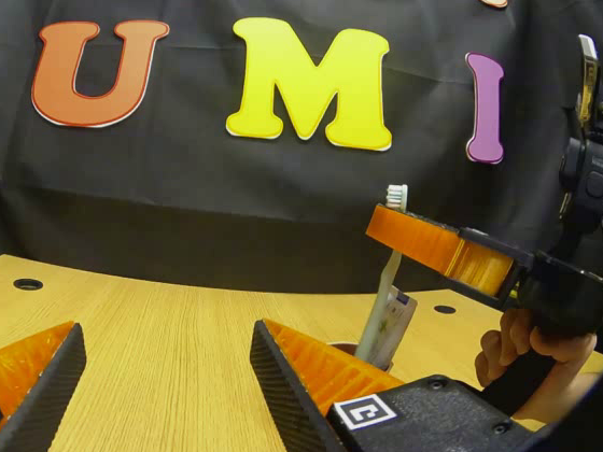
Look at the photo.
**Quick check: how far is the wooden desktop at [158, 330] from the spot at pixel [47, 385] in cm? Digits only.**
39.4

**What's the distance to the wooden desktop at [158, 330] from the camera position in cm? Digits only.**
44.6

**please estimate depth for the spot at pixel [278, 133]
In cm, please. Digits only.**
64.6

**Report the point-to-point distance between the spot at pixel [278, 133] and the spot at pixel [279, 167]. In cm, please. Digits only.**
7.4

